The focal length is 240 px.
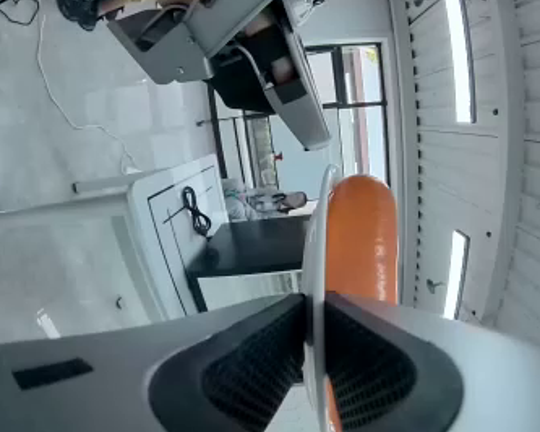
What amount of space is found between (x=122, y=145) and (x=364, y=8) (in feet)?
11.295

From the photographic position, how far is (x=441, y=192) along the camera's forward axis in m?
2.572

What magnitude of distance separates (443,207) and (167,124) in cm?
321.9

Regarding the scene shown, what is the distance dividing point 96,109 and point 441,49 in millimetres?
3214

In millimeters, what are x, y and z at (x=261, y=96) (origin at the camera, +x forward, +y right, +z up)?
(185, -9, 96)

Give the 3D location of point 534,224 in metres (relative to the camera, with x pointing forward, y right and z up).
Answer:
(1.235, 1.970, -0.160)

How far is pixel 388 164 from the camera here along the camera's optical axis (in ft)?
11.096

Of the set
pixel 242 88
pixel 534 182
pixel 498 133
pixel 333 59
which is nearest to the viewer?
pixel 242 88

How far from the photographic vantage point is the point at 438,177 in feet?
8.492

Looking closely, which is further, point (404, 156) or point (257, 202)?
point (404, 156)

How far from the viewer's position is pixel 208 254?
0.769 meters

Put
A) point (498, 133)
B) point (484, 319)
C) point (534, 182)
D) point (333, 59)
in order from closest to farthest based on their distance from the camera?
1. point (534, 182)
2. point (498, 133)
3. point (484, 319)
4. point (333, 59)

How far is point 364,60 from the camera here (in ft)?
9.472

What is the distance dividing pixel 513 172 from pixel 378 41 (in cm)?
259.1

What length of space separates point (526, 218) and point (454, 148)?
3.720ft

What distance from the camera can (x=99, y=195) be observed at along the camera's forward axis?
1.934ft

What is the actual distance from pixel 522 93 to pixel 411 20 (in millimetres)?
2124

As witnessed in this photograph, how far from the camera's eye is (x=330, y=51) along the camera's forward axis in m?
2.929

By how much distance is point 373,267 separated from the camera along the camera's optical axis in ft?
0.430

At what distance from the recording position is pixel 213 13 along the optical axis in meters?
0.113

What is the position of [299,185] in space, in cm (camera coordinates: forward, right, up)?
(315.9, 37.6, 38.8)

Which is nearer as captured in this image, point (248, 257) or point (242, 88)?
point (242, 88)

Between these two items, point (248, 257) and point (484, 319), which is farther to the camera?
point (484, 319)
